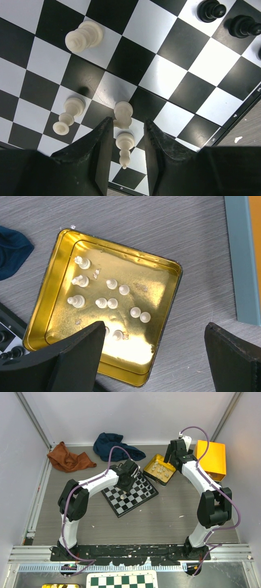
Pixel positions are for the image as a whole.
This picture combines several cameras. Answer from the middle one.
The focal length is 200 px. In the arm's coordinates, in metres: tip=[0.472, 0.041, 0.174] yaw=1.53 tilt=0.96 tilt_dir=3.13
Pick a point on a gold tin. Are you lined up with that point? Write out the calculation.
Gold tin: pixel (58, 249)
Where the gripper would land if lowered straight down: (158, 323)
Error right in the picture ~ -0.133 m
Error up in the picture ~ 0.099 m
Picture right, in the arm's axes = (cos(yaw), sin(yaw)) = (cos(1.53), sin(1.53)) = (0.041, 0.999)
Picture up, in the arm's axes = (-sin(yaw), cos(yaw)) = (-0.999, 0.041)
Move = error right * picture right + error up * picture up = -0.133 * (0.041, 0.999) + 0.099 * (-0.999, 0.041) = (-0.104, -0.129) m
Target = tip + move = (0.472, 0.041) + (-0.104, -0.129) = (0.368, -0.088) m
Distance to move = sqrt((-0.104)**2 + (-0.129)**2) = 0.166 m
Lined up (within 0.02 m)? 0.166 >= 0.02, so no
